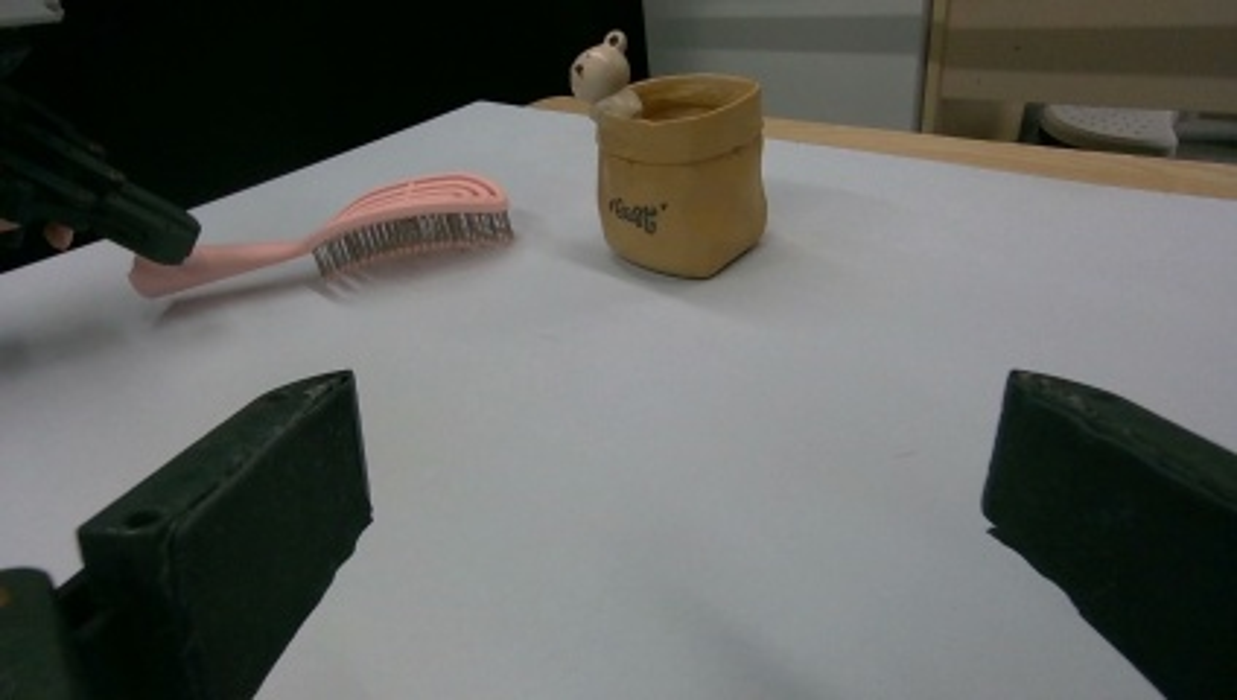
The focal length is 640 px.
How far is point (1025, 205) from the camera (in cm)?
31.1
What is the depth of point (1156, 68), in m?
1.094
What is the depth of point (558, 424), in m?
0.236
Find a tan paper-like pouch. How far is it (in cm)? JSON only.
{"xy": [687, 176], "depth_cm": 27.4}
